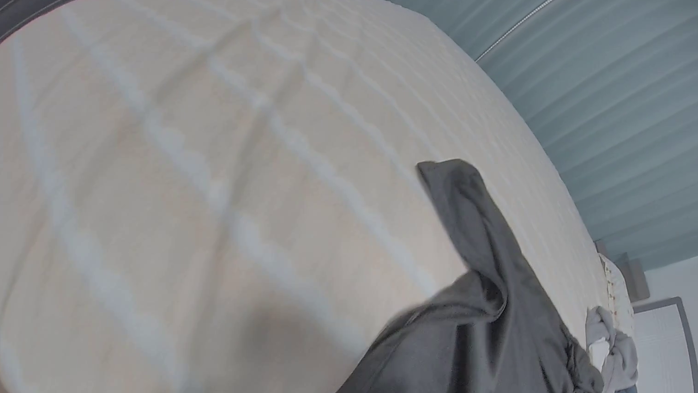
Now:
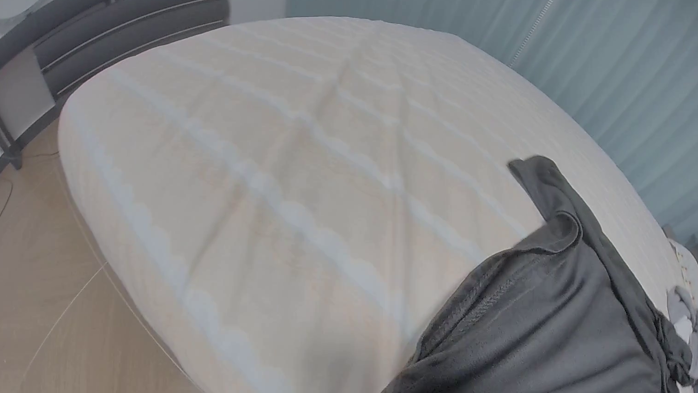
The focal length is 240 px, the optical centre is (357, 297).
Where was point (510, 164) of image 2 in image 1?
[418, 166]
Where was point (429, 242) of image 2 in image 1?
[244, 282]
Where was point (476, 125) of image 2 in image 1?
[390, 111]
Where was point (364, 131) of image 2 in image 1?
[213, 114]
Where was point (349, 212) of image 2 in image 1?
[144, 243]
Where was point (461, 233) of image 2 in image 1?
[300, 267]
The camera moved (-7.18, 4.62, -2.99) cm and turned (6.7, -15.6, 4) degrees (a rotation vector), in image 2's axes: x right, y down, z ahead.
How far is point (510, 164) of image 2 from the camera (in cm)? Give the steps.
In image 1: (418, 166)
Lens distortion: too large to triangulate
Estimated depth ≈ 22.0 cm
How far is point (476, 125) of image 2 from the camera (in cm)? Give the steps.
In image 1: (390, 111)
Lens distortion: too large to triangulate
Estimated depth ≈ 24.7 cm
